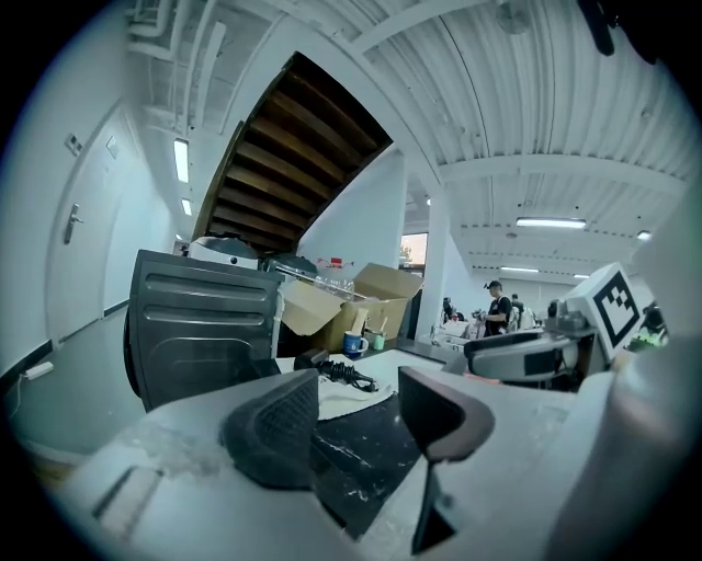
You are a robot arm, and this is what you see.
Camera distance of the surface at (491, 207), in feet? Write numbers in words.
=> Seven feet
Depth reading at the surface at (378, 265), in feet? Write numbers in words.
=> Five feet
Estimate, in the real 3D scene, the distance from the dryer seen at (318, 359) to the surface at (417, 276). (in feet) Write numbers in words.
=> Three feet
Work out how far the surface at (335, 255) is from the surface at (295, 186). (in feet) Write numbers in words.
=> Three feet
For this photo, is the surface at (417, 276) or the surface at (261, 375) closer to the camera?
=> The surface at (261, 375)
